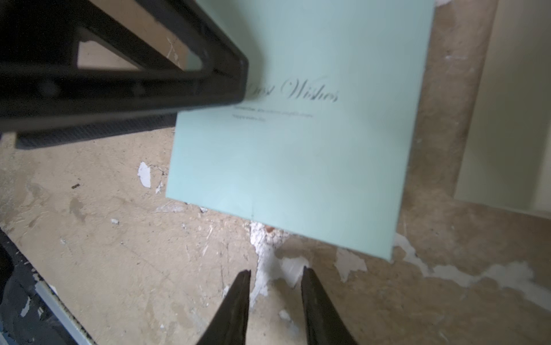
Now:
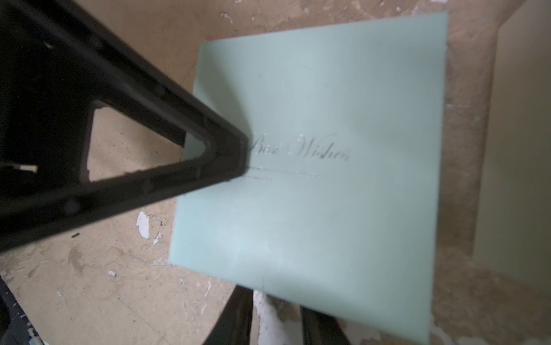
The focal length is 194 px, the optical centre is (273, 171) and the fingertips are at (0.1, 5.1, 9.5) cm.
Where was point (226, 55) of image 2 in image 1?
out of view
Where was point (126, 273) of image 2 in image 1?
[129, 220]
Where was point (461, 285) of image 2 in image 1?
[441, 222]
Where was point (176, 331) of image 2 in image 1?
[179, 271]
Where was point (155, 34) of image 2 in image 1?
out of view
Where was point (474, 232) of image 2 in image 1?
[458, 175]
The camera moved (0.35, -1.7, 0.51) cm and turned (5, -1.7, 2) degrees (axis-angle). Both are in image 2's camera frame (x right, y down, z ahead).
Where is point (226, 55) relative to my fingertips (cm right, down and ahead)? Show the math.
In image 1: out of view, so can't triangulate
Depth ≈ 8.4 cm
Right of the camera ≈ -2.1 cm
Down from the camera ≈ -4.7 cm
Offset = (right, down, depth) - fingertips = (-2.1, -4.7, 8.4) - (0.1, 5.1, 9.5) = (-2.2, -9.8, -1.1) cm
Between the fingers? no
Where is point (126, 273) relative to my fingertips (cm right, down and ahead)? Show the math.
In image 1: (129, 220)
Lens distortion: small, but non-square pixels can throw off triangulation
Depth ≈ 13.6 cm
Right of the camera ≈ -10.3 cm
Down from the camera ≈ 6.6 cm
Offset = (right, down, depth) - fingertips = (-10.3, 6.6, 13.6) - (0.1, 5.1, 9.5) = (-10.4, 1.5, 4.1) cm
Between the fingers? no
